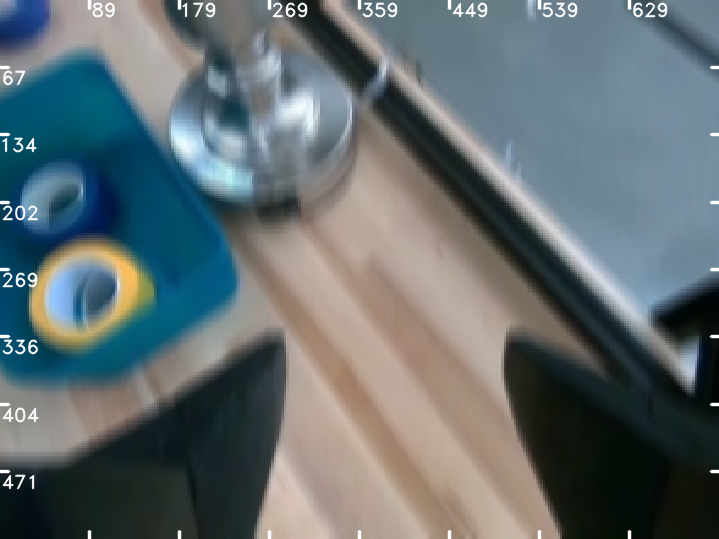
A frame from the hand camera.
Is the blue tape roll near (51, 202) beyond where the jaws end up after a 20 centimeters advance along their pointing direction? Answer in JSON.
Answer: {"value": true}
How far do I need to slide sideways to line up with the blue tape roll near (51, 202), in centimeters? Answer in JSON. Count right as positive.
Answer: {"right_cm": -22.9}
